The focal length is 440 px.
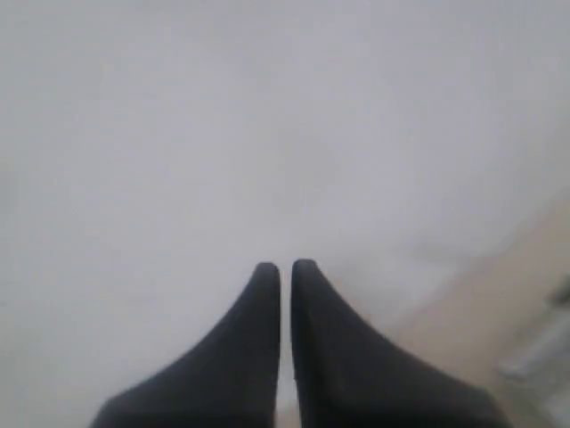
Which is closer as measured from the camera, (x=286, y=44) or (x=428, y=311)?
(x=286, y=44)

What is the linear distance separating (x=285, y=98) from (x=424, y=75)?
6.82 inches

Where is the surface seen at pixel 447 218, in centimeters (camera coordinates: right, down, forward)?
(22.6, 3.4, 60.7)

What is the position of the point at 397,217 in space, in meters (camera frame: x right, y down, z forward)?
(0.149, 0.030, 0.573)

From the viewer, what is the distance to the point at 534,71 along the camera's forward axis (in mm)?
573

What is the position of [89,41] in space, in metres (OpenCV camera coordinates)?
(-0.175, -0.138, 0.401)

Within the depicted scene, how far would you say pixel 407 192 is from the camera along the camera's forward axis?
0.567m

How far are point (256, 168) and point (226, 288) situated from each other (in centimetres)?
14.4

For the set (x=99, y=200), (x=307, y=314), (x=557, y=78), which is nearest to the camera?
(x=307, y=314)

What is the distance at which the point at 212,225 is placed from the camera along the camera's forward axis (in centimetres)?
48.1

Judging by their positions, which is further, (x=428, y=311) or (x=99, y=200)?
(x=428, y=311)

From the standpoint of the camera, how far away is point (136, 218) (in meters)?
0.456

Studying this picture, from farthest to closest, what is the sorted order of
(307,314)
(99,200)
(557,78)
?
(557,78)
(99,200)
(307,314)

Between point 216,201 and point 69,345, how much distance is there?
0.216m

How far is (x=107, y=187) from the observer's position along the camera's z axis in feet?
1.442

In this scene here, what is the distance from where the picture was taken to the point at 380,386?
60 mm

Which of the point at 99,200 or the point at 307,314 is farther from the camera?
the point at 99,200

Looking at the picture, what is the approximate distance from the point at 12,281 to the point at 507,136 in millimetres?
611

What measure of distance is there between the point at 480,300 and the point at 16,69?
68.5 cm

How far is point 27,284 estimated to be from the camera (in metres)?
0.439

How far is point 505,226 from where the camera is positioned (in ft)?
2.157

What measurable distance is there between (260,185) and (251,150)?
0.042m

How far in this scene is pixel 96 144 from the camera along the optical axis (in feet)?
1.393
